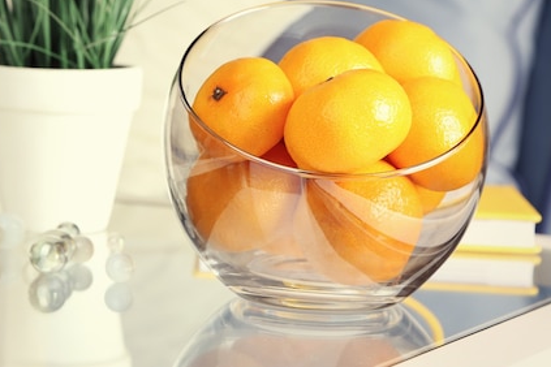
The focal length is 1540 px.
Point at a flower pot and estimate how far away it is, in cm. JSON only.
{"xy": [59, 139], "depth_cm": 98.2}
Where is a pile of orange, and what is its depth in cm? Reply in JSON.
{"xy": [338, 139], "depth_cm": 76.9}
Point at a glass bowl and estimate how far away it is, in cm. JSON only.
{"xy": [295, 203], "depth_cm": 78.2}
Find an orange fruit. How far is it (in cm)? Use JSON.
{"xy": [348, 121], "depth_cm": 76.9}
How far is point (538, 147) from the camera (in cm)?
148.1
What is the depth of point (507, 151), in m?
1.51
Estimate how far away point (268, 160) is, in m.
0.80
